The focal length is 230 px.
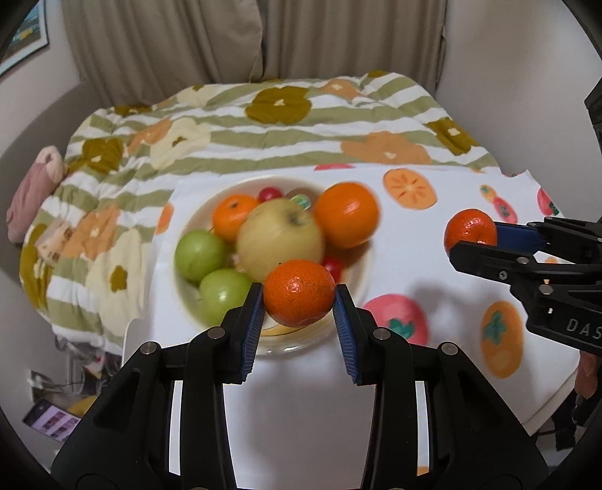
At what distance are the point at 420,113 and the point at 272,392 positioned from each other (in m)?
1.057

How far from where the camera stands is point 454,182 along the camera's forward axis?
0.313m

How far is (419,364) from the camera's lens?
63 mm

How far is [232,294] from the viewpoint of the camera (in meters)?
0.168

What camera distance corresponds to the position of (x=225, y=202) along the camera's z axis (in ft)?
0.739

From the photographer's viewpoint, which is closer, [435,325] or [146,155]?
[435,325]

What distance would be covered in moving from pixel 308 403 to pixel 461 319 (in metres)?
0.177

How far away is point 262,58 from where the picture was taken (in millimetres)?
859

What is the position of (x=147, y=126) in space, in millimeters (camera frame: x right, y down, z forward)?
(-698, -480, 822)

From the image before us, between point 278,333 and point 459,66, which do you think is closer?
point 278,333

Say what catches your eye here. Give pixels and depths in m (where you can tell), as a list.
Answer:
- white fruit bowl (188,226)
- phone (50,420)
- small tangerine (299,293): 0.102 m
- yellow apple (280,235): 0.160 m

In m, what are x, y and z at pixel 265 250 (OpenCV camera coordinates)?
(-0.023, 0.013, 0.159)

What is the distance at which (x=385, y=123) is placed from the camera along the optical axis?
69.7 centimetres

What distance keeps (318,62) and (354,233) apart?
1226mm

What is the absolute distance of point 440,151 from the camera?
0.632 metres

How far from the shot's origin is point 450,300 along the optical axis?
0.203 meters

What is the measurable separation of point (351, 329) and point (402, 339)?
0.066 feet

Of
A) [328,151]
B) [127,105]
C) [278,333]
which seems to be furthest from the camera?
[127,105]
